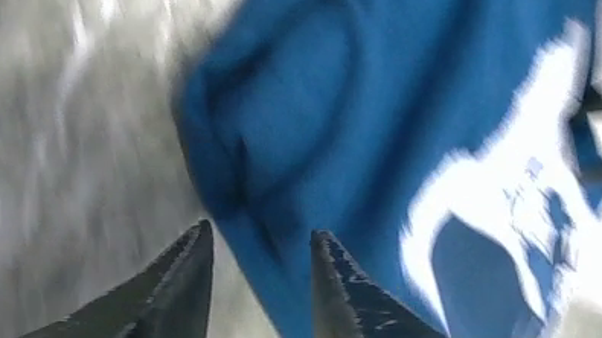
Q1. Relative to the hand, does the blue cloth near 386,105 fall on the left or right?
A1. right

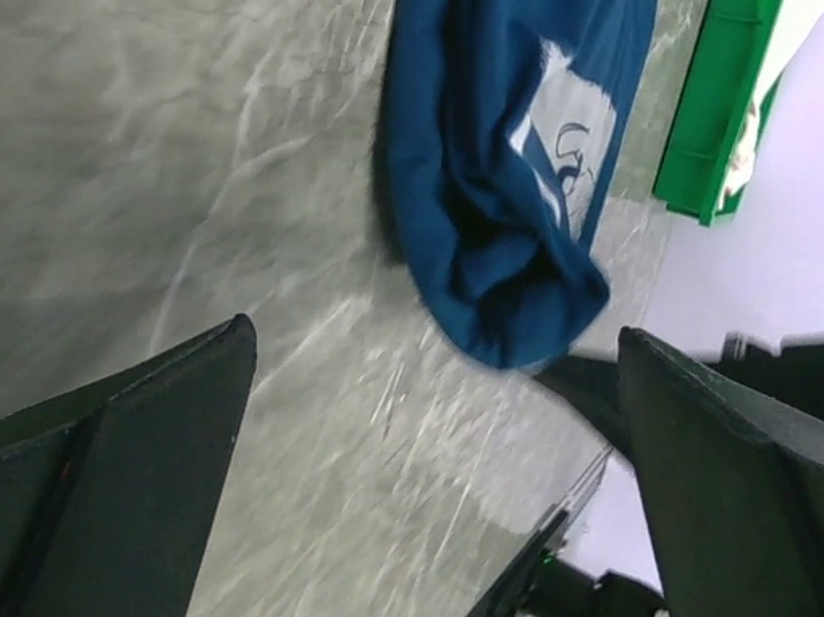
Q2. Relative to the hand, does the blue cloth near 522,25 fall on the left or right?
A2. right

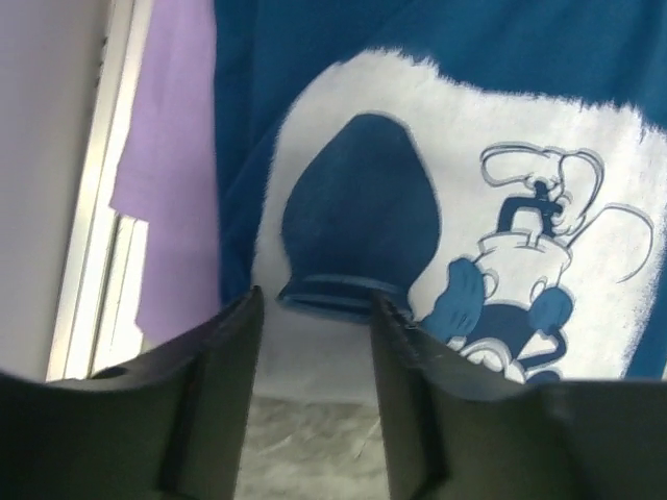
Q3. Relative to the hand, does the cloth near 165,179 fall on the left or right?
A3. left

